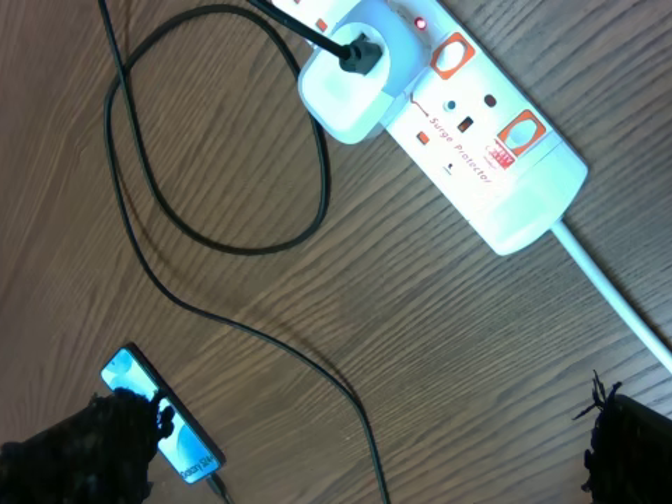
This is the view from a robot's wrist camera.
Quick one: in the hand's frame, is the plug near column 366, row 53 up or down from the tool line, and how far? No need to be exact.

Up: 7 centimeters

How far must you still advance to be level with the plug near column 366, row 53? No need to be exact.

15 centimeters

